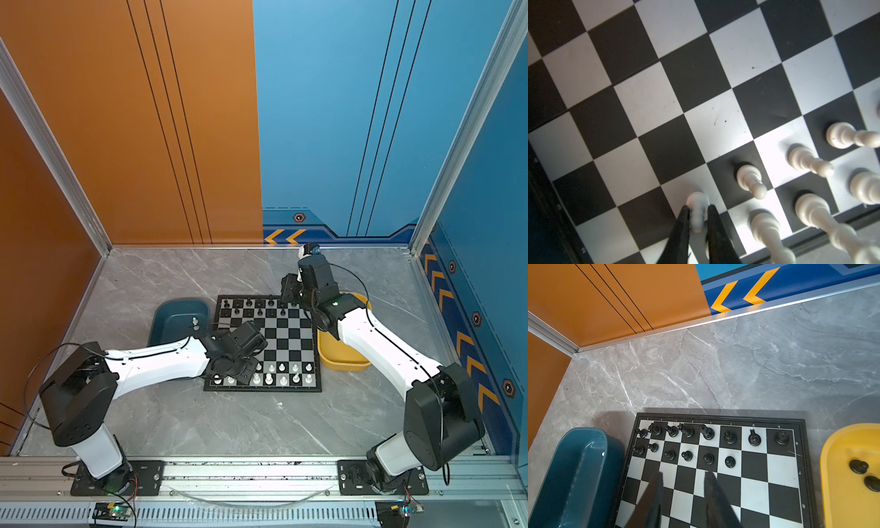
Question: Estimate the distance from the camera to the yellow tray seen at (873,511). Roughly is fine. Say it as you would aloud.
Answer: Nineteen centimetres.

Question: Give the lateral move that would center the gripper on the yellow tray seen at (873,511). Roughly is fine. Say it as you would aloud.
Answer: Right by twenty-two centimetres.

